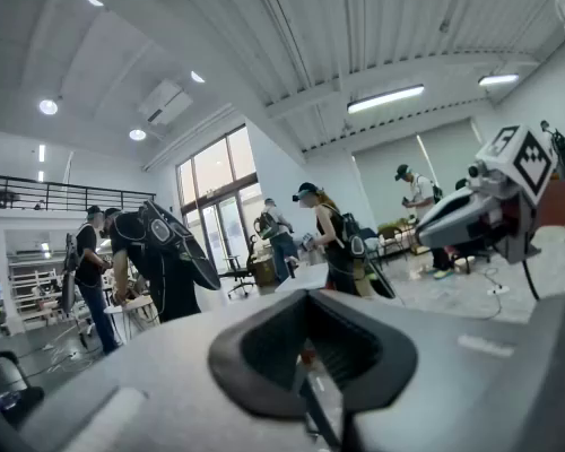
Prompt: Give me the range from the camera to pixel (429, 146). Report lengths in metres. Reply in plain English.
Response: Approximately 3.03 m.

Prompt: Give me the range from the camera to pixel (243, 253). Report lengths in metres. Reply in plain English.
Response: Approximately 5.11 m.

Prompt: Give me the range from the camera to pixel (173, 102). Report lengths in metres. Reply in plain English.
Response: Approximately 3.85 m.

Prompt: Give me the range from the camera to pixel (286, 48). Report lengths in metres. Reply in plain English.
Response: Approximately 1.23 m.

